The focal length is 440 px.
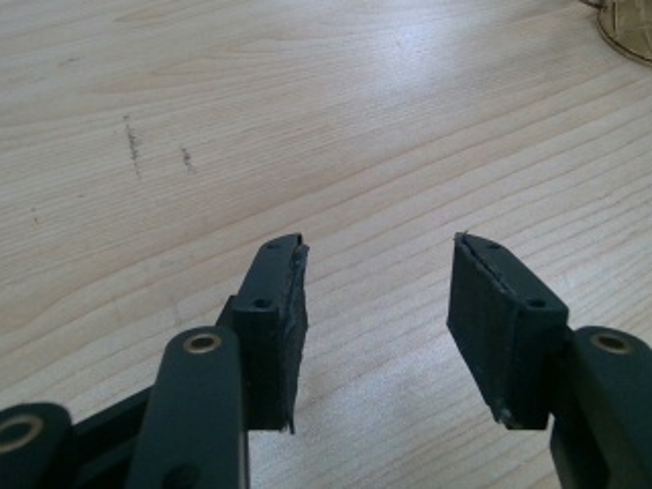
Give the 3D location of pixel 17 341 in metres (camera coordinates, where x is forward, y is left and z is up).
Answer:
(0.152, 0.106, -0.033)

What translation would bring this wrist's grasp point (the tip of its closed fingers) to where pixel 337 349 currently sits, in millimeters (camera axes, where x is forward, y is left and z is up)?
(33, 8, -27)

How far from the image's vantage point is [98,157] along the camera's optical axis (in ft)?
0.64

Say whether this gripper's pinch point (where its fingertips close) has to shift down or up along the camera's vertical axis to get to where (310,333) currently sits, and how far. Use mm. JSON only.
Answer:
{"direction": "down", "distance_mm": 22}

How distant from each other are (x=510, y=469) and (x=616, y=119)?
161mm

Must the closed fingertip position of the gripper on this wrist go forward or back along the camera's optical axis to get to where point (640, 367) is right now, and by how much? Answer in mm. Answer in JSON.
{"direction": "back", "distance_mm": 52}

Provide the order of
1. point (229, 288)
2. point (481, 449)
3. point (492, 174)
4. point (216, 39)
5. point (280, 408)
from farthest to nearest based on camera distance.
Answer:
point (216, 39)
point (492, 174)
point (229, 288)
point (481, 449)
point (280, 408)

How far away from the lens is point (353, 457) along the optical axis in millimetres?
130

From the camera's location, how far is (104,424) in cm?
6.5

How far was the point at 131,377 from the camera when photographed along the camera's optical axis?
0.473ft

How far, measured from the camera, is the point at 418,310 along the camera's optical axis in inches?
6.01

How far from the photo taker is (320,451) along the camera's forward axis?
131 mm

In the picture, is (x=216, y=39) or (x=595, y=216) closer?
(x=595, y=216)

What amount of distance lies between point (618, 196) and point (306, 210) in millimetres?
125

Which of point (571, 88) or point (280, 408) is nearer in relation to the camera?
point (280, 408)

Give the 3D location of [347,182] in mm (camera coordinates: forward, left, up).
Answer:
(183, -9, 26)

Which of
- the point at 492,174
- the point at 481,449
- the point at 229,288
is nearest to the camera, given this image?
the point at 481,449

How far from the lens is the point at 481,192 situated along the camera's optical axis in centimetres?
17.8

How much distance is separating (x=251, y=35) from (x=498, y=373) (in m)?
0.22

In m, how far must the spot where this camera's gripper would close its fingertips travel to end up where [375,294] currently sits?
0.04

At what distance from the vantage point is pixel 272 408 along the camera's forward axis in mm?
79

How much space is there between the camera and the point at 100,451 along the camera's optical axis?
0.07 meters

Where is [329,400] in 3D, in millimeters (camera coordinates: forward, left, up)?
(138, -1, -49)

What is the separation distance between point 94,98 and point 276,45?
0.09 metres

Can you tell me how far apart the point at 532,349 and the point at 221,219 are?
5.12 inches

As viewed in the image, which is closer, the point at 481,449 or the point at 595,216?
the point at 481,449

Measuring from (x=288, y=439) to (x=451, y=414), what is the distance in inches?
1.98
